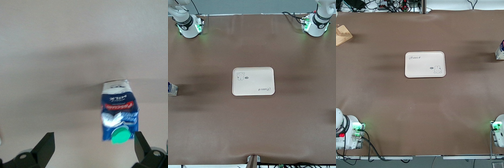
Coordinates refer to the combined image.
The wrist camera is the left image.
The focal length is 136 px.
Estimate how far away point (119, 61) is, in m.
0.395
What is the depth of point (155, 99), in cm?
43.0
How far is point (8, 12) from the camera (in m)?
0.363
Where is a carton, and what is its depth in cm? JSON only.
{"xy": [118, 112], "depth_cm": 23.9}
